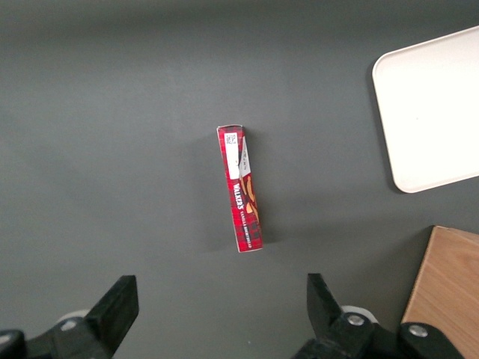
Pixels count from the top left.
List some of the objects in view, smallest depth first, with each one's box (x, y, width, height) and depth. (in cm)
1. red Walkers box: [217, 125, 46, 128]; 45.3 cm
2. brown wooden block: [403, 227, 76, 132]; 50.4 cm
3. white tray: [373, 26, 106, 167]; 53.0 cm

